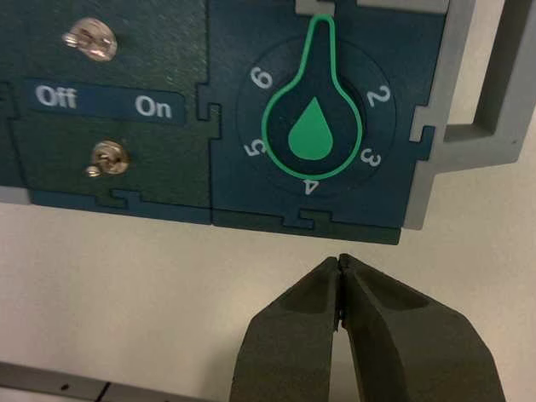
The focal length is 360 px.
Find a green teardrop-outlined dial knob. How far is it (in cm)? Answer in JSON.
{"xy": [311, 115], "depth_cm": 14.5}
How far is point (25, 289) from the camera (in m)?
0.334
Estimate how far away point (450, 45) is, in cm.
15.0
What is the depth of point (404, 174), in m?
0.174
